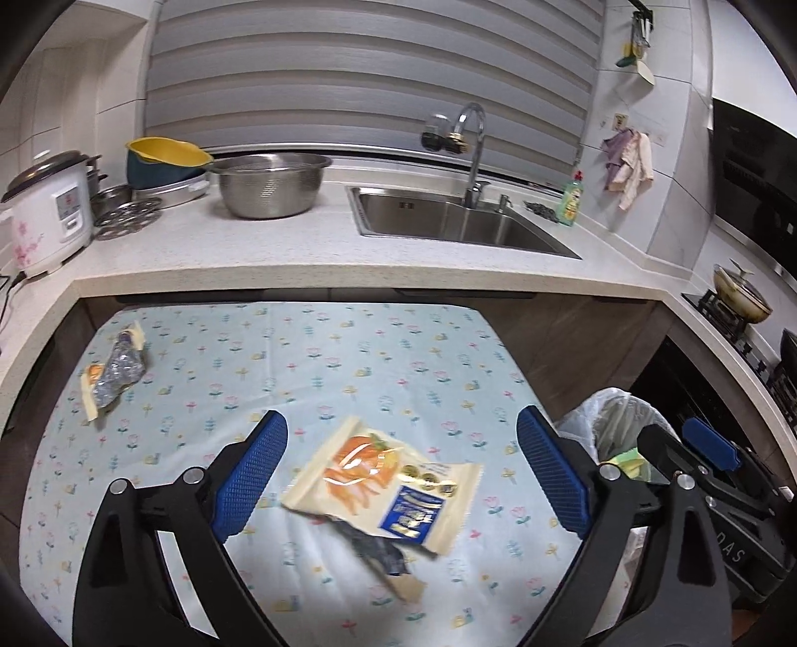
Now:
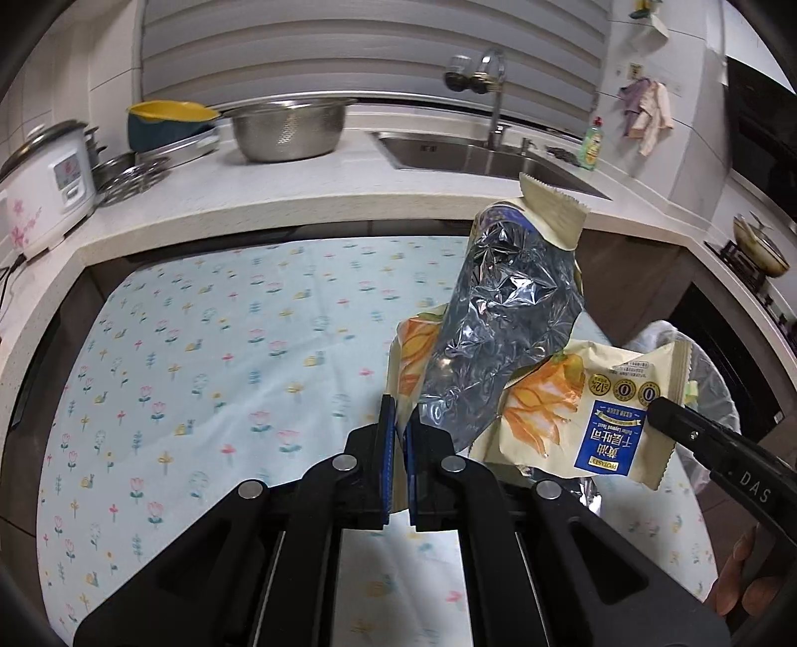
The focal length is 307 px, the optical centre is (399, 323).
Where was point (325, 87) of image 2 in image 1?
[314, 138]
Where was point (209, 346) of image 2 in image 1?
[177, 393]
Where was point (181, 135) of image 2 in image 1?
[174, 178]
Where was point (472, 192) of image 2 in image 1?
[425, 262]
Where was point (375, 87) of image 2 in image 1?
[360, 141]
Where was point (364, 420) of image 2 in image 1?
[291, 472]
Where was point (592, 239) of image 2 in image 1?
[555, 301]
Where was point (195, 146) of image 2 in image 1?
[186, 190]
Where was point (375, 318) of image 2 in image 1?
[316, 384]
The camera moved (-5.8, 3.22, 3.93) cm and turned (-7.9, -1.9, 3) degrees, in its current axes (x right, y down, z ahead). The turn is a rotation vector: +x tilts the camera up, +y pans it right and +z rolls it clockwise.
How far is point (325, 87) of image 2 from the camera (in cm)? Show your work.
In image 1: (314, 138)
Lens distortion: too large to triangulate
Depth ≈ 69.9 cm
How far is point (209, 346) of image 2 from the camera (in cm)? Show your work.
In image 1: (177, 393)
Lens distortion: too large to triangulate
Depth ≈ 26.6 cm
